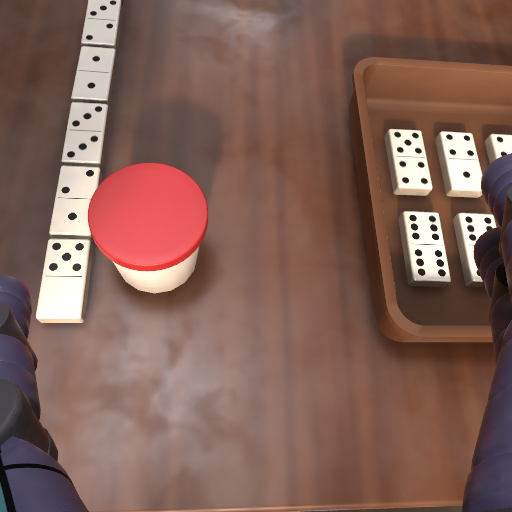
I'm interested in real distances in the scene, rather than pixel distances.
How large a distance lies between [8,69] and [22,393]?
14.66 inches

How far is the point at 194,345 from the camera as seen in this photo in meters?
0.294

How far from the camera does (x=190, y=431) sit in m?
0.274

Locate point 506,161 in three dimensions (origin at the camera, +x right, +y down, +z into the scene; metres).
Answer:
(0.043, -0.016, 0.085)

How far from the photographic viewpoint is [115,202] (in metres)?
0.264

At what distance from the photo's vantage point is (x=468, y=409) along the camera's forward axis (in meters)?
0.296

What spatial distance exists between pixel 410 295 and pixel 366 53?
217 millimetres

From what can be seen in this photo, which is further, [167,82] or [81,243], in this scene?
[167,82]

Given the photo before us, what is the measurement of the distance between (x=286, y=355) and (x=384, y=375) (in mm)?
61

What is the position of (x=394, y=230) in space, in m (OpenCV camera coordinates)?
(0.096, -0.018, 0.339)

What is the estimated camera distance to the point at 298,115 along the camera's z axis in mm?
377

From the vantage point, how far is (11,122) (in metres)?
0.346

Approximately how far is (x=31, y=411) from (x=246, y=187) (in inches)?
11.35

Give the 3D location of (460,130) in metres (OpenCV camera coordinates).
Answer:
(0.161, -0.099, 0.384)

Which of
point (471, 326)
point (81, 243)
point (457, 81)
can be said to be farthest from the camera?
point (457, 81)

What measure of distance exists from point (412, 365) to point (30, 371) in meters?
0.268

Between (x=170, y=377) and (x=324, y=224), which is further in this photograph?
(x=324, y=224)

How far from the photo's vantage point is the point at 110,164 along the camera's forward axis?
341 millimetres

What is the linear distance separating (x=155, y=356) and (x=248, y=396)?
60 millimetres

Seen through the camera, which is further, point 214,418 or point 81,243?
point 81,243

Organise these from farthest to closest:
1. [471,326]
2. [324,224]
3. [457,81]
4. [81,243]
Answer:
[457,81], [324,224], [81,243], [471,326]

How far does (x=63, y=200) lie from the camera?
31.3cm

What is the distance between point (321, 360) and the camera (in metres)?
0.299
